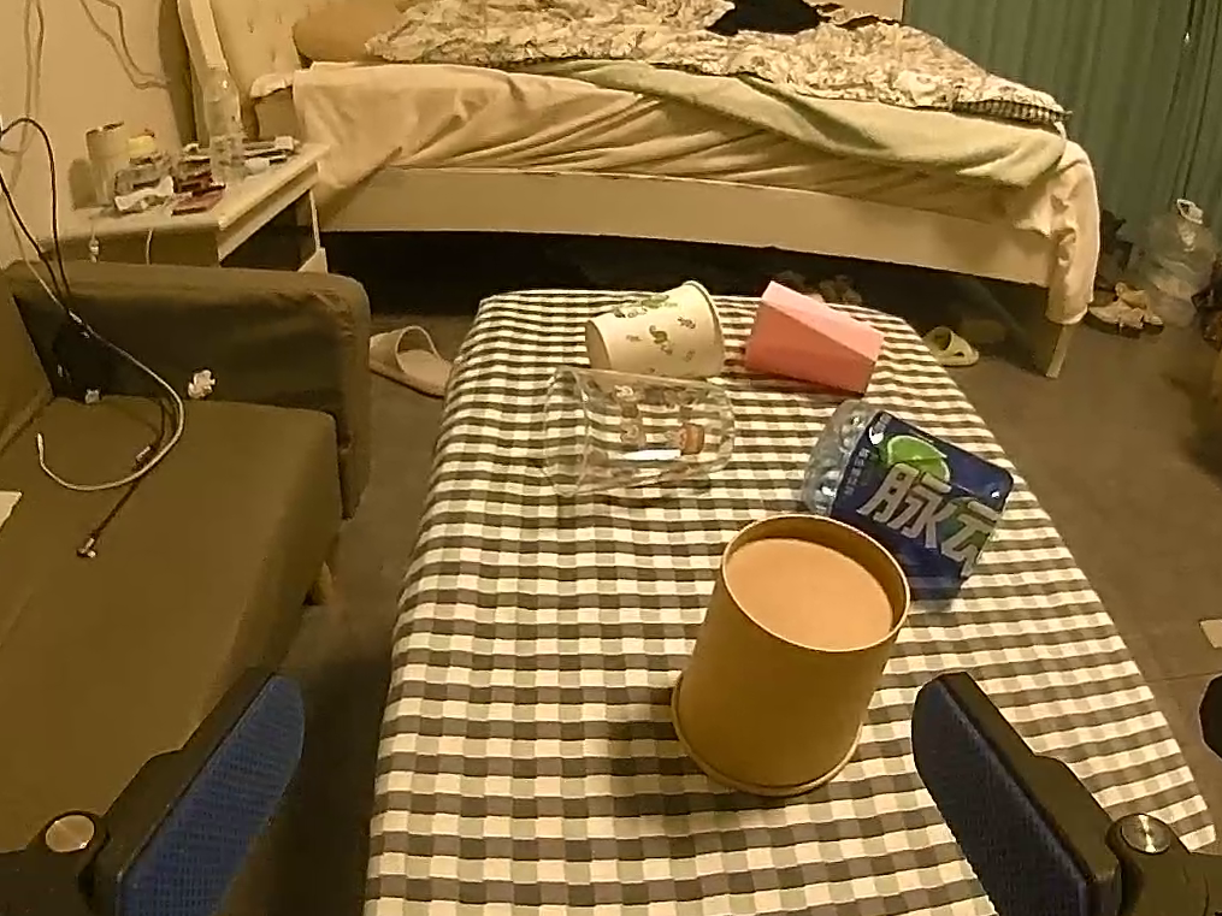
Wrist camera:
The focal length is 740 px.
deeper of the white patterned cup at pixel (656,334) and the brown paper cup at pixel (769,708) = The white patterned cup.
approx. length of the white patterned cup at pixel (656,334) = 9.3 centimeters.
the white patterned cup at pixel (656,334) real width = 5.8 centimeters.
